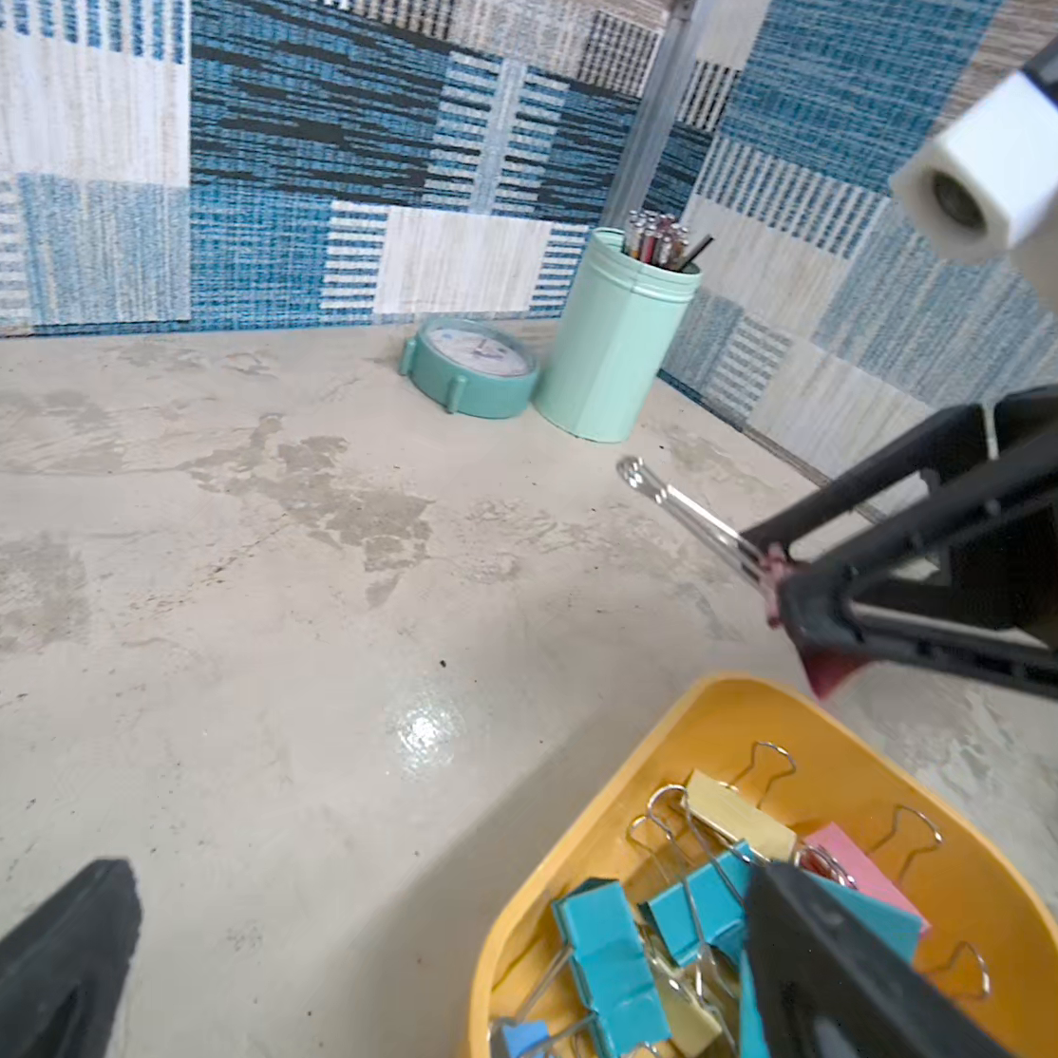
(1) The round teal alarm clock — depth?
Solution: ~576 millimeters.
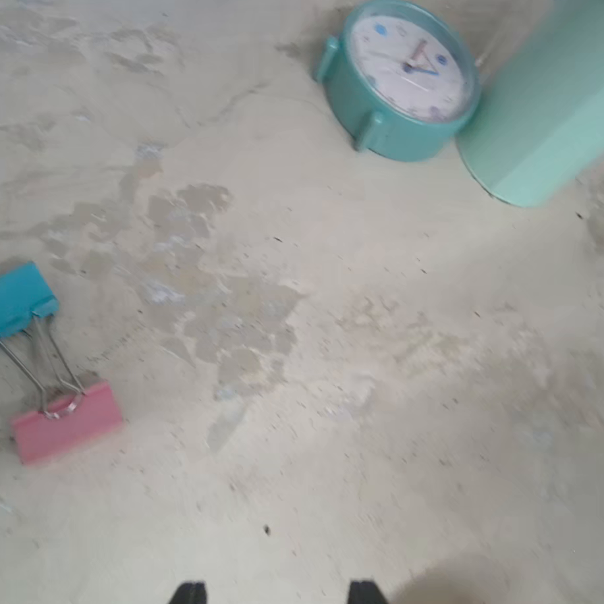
(2) The round teal alarm clock — depth?
Solution: ~348 millimeters.
